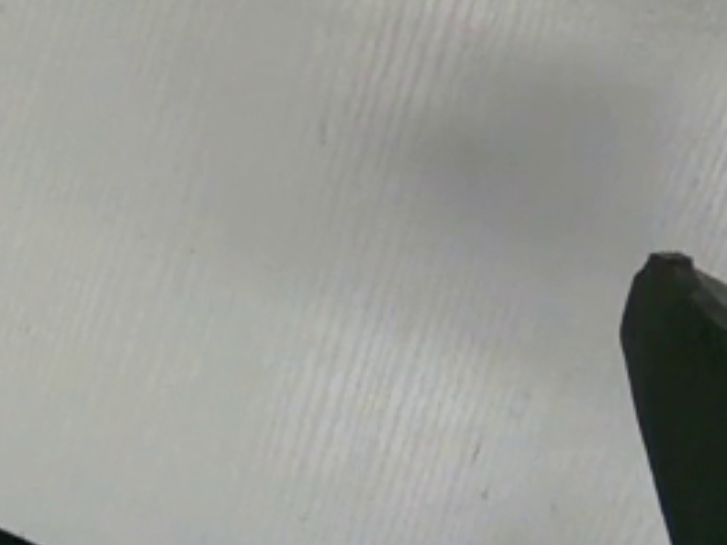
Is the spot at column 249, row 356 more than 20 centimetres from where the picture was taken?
yes
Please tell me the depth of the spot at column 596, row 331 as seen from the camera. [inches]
14.3 inches
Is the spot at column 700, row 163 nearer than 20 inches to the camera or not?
yes
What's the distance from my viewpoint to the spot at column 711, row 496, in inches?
4.9 inches
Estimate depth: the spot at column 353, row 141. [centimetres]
36.7 centimetres
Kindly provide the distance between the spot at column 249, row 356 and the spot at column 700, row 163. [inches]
6.0 inches
